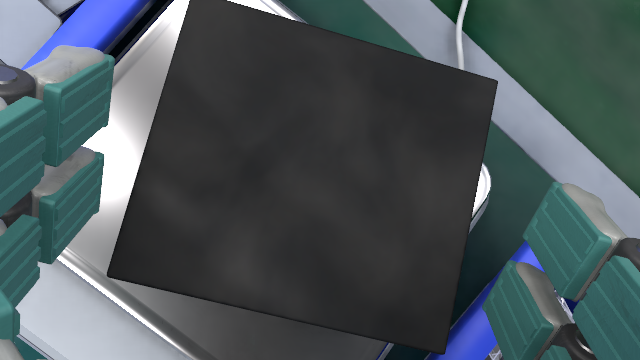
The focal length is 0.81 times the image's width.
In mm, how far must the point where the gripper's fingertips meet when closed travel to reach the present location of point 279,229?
17

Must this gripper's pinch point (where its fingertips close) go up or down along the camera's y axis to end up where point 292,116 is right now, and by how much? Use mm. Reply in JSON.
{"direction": "up", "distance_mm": 24}

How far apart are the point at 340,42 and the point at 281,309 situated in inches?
3.31

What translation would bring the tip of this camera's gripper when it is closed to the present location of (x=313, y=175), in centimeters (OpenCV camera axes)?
(-0.2, -0.6, 0.9)

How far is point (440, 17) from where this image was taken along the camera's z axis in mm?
331

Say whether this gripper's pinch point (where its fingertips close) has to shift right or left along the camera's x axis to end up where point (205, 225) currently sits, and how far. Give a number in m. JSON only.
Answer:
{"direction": "left", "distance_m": 0.033}

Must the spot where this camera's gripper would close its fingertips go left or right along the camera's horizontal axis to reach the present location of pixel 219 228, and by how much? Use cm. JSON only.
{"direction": "left", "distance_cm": 2.9}

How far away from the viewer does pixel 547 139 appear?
0.332 meters

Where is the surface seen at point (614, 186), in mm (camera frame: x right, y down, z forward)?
(188, 4, 334)

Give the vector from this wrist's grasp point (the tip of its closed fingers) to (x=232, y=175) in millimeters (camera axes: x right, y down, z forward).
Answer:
(-26, -6, 6)

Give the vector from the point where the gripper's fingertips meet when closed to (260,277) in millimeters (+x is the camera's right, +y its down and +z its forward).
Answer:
(-17, 24, 3)

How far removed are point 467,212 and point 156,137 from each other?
0.097 m

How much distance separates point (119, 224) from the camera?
0.742 feet

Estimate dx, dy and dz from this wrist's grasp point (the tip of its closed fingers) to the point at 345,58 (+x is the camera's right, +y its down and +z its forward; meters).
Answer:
(0.008, -0.042, 0.016)

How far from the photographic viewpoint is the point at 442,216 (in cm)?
16.2

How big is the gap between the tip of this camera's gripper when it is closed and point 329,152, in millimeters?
17

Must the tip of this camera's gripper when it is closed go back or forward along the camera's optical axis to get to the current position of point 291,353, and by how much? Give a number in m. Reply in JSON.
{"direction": "forward", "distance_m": 0.081}

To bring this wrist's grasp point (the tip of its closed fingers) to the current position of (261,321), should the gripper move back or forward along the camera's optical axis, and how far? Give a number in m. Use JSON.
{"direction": "forward", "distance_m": 0.081}

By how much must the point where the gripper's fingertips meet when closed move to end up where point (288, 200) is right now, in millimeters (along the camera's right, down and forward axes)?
(-9, 2, 7)

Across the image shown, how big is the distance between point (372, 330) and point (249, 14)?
0.103 meters
